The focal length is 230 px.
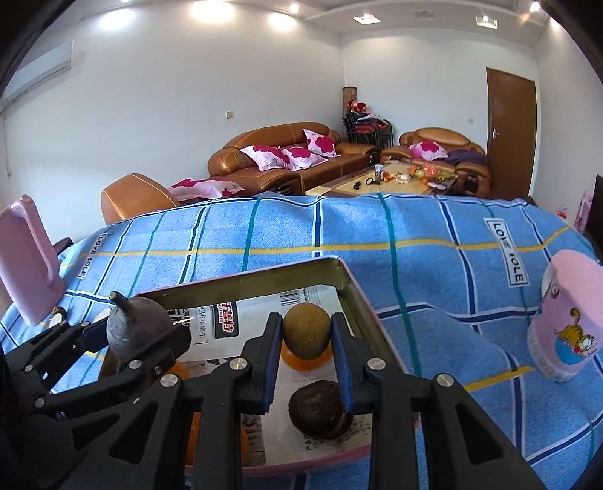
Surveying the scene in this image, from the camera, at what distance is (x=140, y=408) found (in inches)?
1.91

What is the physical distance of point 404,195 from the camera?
26.0 centimetres

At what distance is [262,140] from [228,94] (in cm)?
73.1

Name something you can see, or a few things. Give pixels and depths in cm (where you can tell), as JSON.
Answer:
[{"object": "small brown-green kiwi-like fruit", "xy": [306, 335], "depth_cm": 10.8}, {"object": "dark brown fruit", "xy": [320, 408], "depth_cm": 10.8}, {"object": "pink cartoon cup", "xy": [565, 320]}, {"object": "tray", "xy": [241, 286], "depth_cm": 19.9}]

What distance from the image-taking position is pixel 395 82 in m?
2.83

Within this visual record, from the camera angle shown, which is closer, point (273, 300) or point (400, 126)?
point (273, 300)

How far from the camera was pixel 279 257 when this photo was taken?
0.24 m

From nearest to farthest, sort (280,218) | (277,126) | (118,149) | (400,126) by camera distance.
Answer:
(280,218) → (118,149) → (277,126) → (400,126)

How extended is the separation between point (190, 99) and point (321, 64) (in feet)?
7.84

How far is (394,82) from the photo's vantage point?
2.85 meters

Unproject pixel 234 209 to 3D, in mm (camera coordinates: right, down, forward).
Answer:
(-87, -64, 279)

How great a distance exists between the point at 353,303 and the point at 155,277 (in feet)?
0.78

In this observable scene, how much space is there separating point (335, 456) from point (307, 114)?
370.2 centimetres

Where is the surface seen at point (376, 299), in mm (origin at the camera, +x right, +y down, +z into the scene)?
(66, 36, 203)

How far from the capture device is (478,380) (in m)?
0.11

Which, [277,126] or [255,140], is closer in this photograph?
[255,140]

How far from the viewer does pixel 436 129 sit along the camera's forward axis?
2.68 m

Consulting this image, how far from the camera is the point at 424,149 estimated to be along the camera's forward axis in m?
2.54
